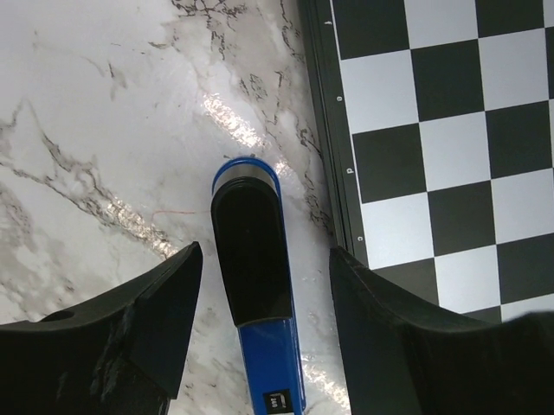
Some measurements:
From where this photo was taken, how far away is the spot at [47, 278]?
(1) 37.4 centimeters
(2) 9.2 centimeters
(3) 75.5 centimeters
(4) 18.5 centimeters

(4)

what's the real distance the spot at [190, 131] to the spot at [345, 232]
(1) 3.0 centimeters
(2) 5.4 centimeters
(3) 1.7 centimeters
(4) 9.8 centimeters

(4)

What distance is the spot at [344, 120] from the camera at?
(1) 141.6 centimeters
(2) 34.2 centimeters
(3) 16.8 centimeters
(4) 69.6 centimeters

(3)

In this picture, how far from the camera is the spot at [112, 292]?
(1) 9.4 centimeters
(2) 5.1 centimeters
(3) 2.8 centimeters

(1)

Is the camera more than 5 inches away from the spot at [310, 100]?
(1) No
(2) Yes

(2)

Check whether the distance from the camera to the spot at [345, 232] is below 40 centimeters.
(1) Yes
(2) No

(1)

